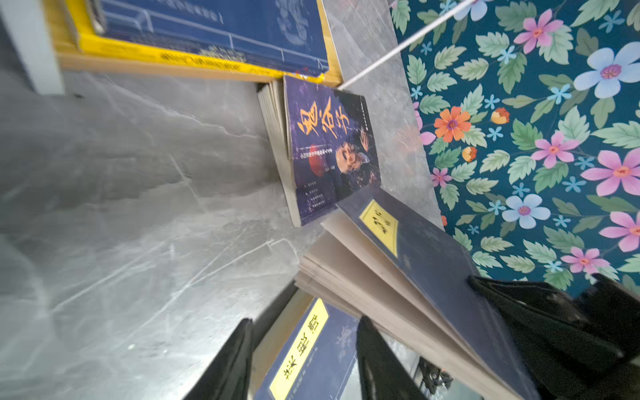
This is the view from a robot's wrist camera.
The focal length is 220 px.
Which is nearer in depth, the yellow book seen at (x=193, y=58) or point (x=284, y=60)?
the yellow book seen at (x=193, y=58)
Tell me the distance from the viewpoint to point (x=315, y=275). No need to be exact.
13 centimetres
Which object, point (x=300, y=233) or point (x=516, y=148), has more distance to the camera?
point (x=516, y=148)
Would you say point (x=100, y=57) sits under 20 centimetres away from the camera?
yes
how far point (x=516, y=148) from the yellow book seen at (x=193, y=58)
No need to be exact.
73 centimetres
What's the depth to point (x=484, y=362)? No need to be exact.
10 centimetres
Where along the depth axis is point (x=343, y=358), counting from the camera? No need to be exact.
27 centimetres
Quick check: how far is point (x=300, y=233) from point (x=284, y=60)? No need to be exact.
17 centimetres
